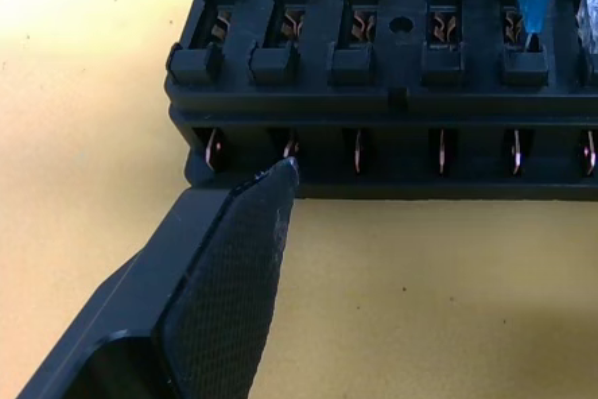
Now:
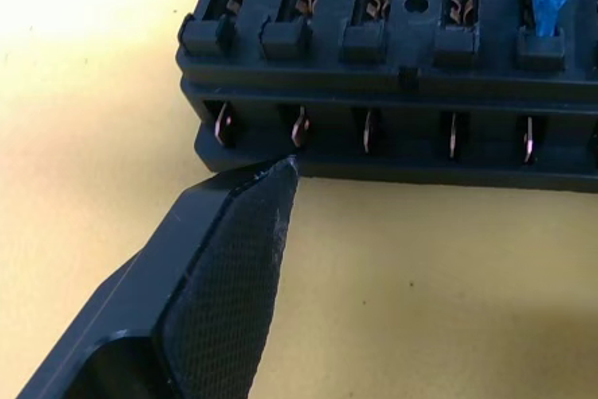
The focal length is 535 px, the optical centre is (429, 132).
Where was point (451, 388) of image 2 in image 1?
[444, 392]
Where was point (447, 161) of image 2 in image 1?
[437, 176]
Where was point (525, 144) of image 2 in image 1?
[514, 157]
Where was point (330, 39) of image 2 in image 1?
[318, 63]
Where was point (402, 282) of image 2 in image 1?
[395, 290]
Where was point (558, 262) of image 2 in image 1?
[545, 268]
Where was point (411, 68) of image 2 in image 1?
[399, 88]
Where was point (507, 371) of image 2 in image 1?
[497, 374]
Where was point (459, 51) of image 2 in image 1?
[445, 69]
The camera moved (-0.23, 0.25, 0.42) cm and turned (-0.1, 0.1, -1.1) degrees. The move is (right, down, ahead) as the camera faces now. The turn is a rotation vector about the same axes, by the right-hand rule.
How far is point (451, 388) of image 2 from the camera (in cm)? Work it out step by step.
In image 1: (444, 392)
Lens distortion: small
Corrected for the turn = (444, 392) rotated by (0.1, -0.1, 1.1) degrees = (438, 391)
Parallax in x = 438 - 451 = -13 px
Pixels from centre = 438 - 429 = 9 px
Depth = (focal length * move right - pixels from centre * move ahead) / parallax = (535 * (-0.23) - 9 * 0.42) / (-13) = (-123.05 - 3.78) / (-13) = -126.83 / (-13) = 9.8 cm
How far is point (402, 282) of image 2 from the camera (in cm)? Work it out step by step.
In image 1: (395, 290)
Lens distortion: small
Corrected for the turn = (395, 290) rotated by (0.1, -0.1, 1.1) degrees = (391, 288)
Parallax in x = 391 - 402 = -11 px
Pixels from centre = 391 - 429 = -38 px
Depth = (focal length * move right - pixels from centre * move ahead) / parallax = (535 * (-0.23) - (-38) * 0.42) / (-11) = (-123.05 - (-15.96)) / (-11) = -107.09 / (-11) = 9.7 cm
